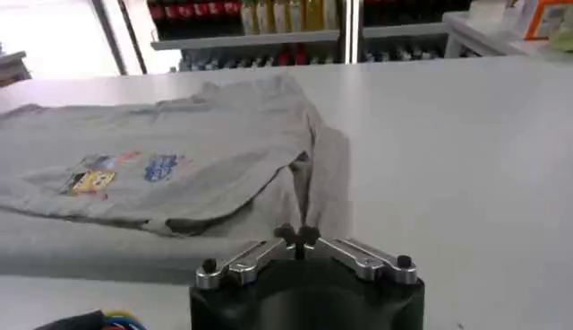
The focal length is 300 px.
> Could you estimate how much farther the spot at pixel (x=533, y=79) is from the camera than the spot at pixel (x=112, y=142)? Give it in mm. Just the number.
82
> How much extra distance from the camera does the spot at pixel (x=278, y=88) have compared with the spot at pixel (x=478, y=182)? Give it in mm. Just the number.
239
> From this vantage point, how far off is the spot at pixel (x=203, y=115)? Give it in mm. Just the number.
472
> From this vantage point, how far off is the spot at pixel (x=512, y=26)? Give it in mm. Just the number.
821
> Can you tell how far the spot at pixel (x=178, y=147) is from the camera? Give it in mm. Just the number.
389
